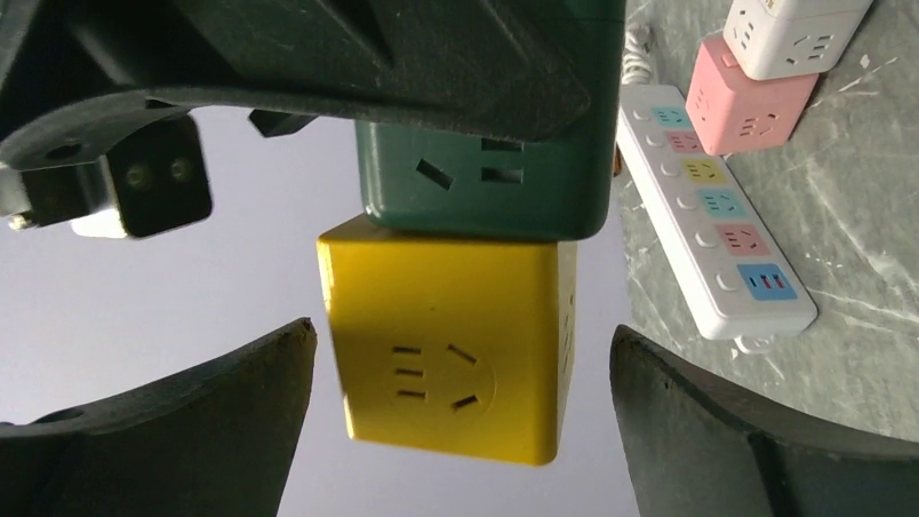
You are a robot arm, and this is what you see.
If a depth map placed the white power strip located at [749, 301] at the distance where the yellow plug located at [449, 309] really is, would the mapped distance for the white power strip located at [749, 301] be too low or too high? Too low
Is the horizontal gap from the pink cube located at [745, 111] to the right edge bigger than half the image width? No
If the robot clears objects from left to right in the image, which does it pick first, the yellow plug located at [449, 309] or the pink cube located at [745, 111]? The yellow plug
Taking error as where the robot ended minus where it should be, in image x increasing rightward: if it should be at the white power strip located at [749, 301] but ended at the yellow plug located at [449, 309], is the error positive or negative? Negative
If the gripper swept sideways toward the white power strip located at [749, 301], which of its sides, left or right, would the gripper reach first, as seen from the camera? Left
